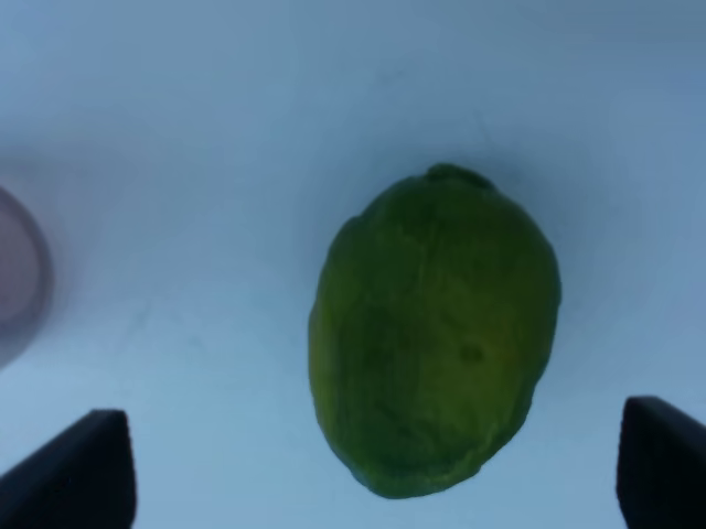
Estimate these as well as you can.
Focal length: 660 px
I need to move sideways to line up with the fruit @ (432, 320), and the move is 0.5 inches right.
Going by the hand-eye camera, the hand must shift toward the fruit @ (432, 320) up.
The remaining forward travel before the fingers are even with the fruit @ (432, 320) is 0.8 inches.
